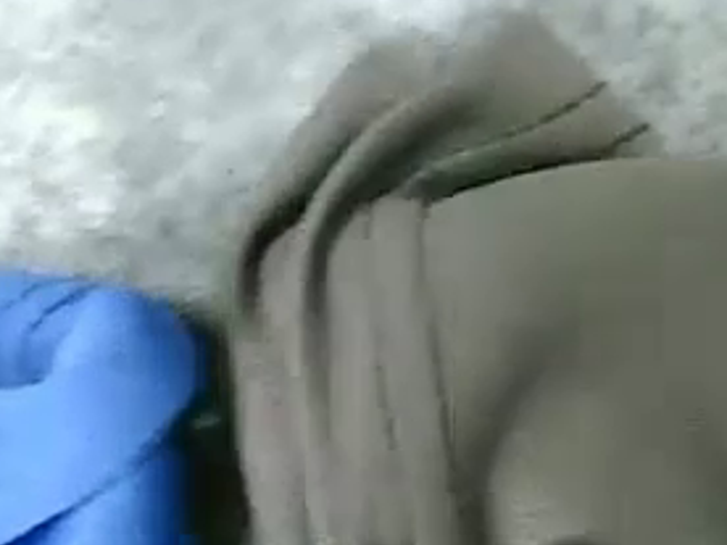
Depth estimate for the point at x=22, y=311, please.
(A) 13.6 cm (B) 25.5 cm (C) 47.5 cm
(A)
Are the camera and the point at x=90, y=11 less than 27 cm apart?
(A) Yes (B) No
(A)
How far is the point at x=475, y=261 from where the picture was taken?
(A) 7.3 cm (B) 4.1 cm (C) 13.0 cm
(C)
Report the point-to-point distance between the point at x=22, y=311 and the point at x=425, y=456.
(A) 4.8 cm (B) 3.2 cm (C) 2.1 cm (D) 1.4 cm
(A)
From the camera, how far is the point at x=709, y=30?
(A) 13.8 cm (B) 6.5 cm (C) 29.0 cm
(A)
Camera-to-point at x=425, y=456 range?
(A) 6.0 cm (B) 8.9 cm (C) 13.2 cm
(C)
